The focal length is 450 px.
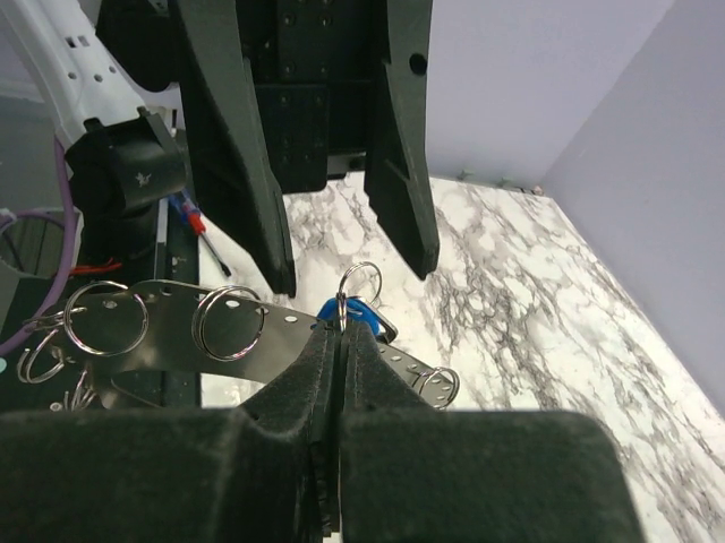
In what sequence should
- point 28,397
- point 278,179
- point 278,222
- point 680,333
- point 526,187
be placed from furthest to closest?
point 526,187, point 680,333, point 28,397, point 278,179, point 278,222

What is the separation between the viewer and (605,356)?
2.081ft

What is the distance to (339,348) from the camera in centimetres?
11.4

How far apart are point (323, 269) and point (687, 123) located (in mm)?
638

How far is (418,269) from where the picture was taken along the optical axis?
161 mm

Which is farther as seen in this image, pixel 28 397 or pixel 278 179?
pixel 28 397

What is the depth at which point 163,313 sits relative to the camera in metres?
0.140

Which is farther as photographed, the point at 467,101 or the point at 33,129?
the point at 467,101

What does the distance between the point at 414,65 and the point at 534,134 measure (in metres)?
0.793

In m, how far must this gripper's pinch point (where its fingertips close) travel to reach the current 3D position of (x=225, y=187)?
0.072

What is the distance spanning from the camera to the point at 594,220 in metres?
0.859

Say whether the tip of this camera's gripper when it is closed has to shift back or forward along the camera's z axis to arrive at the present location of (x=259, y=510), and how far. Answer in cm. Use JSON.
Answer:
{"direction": "back", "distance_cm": 10.5}

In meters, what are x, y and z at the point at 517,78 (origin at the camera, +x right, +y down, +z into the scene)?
(0.264, -0.343, 0.771)

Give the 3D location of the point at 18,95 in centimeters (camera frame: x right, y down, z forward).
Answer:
(-44.8, -23.2, 56.6)

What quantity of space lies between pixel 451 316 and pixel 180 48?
481 millimetres

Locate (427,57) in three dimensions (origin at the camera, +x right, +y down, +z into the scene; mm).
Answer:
(24, -85, 172)

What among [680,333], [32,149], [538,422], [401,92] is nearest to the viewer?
[538,422]

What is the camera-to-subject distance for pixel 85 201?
1.235 ft

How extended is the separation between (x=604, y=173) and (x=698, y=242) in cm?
22.0

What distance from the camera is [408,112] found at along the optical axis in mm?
165

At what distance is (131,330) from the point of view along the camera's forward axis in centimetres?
14.0

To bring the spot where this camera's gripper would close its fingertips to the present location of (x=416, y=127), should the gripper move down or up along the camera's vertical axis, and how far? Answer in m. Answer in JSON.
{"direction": "up", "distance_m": 0.074}

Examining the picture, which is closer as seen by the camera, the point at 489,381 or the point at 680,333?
the point at 489,381

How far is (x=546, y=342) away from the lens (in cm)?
60.9

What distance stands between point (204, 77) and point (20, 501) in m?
0.140

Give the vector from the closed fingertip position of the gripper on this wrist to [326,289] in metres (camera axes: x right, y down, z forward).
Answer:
(-0.041, -0.002, 0.384)

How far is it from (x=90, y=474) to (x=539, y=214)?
0.914m
